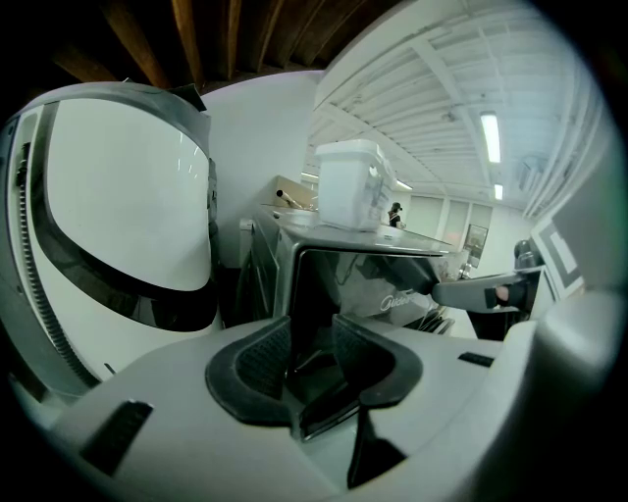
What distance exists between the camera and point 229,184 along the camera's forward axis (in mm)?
1187

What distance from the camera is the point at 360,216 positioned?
0.570 feet

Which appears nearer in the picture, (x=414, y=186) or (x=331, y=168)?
(x=331, y=168)

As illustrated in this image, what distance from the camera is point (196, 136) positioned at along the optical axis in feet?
0.634

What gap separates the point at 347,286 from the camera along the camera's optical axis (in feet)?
0.379

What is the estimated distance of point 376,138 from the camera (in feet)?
8.388

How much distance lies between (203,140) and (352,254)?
365 mm

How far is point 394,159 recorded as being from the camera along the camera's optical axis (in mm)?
3236

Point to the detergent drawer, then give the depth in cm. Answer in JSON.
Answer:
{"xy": [343, 279], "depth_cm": 11.3}

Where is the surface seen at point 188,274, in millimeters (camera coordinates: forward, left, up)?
(227, 229, -51)

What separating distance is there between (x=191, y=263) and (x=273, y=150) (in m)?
1.465

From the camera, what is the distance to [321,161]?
16.8 cm

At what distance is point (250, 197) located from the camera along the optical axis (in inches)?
52.62

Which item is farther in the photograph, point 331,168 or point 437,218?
point 437,218

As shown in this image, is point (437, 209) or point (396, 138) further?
point (437, 209)

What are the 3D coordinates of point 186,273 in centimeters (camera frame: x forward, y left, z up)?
(22.2, 22.9, -4.9)

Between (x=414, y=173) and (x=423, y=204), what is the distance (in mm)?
2021

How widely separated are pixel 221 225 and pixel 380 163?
4.766 feet
